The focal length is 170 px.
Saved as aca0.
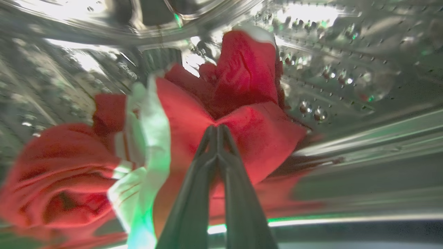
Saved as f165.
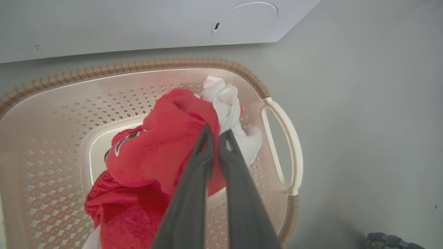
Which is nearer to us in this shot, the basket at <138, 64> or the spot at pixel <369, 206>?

The basket at <138, 64>.

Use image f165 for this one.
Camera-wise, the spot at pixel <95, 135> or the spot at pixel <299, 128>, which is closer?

The spot at pixel <95, 135>.

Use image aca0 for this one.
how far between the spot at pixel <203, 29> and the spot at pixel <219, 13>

About 0.040m.

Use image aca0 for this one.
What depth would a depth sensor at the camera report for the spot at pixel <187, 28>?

About 0.309m.

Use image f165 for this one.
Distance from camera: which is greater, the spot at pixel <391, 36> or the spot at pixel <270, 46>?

The spot at pixel <391, 36>.

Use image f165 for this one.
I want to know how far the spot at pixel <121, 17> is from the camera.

About 0.230m.

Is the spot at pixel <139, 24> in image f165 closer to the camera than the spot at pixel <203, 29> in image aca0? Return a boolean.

True

